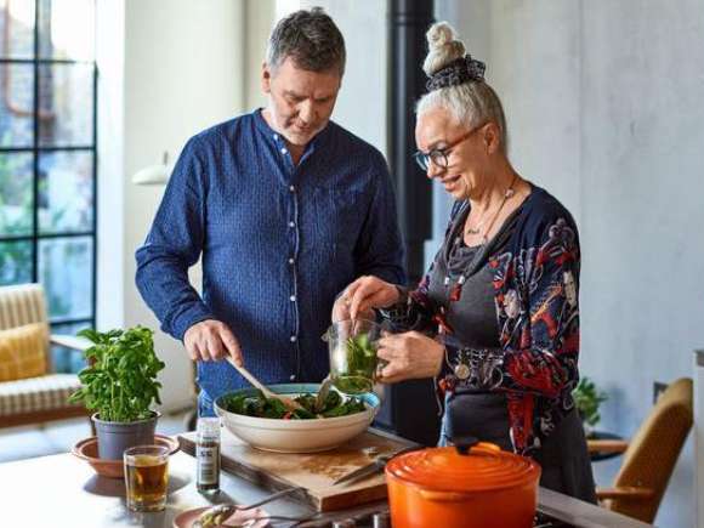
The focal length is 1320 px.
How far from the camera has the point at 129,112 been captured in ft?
23.9

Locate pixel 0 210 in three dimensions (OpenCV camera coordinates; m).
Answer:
(-1.94, -0.29, 7.34)

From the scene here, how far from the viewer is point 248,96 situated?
7.80 meters

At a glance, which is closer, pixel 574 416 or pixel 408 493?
pixel 408 493

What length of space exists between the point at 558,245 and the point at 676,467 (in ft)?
9.57

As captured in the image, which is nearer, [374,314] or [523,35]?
[374,314]

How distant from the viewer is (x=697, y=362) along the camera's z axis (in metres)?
3.99

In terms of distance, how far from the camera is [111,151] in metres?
7.42

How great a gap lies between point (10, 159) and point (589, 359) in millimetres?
3540

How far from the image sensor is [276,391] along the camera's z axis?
8.90ft

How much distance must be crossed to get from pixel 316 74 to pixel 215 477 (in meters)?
0.91

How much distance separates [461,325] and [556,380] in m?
0.30

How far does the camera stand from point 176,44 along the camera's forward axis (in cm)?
741

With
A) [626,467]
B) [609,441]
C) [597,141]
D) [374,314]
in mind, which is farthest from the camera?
[597,141]

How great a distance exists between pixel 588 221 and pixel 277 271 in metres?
2.79

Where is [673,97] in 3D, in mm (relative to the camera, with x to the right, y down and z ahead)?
(1240, -643, 5067)

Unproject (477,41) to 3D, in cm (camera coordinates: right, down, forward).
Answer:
(57, -101, 597)

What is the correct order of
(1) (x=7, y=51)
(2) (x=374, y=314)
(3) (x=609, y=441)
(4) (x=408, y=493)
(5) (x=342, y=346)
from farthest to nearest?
(1) (x=7, y=51) → (3) (x=609, y=441) → (2) (x=374, y=314) → (5) (x=342, y=346) → (4) (x=408, y=493)

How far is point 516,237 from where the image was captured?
2.57 meters

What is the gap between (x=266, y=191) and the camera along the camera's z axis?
3001 millimetres

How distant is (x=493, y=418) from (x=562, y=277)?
33cm

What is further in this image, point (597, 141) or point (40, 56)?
point (40, 56)

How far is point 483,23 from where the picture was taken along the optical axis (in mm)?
5985
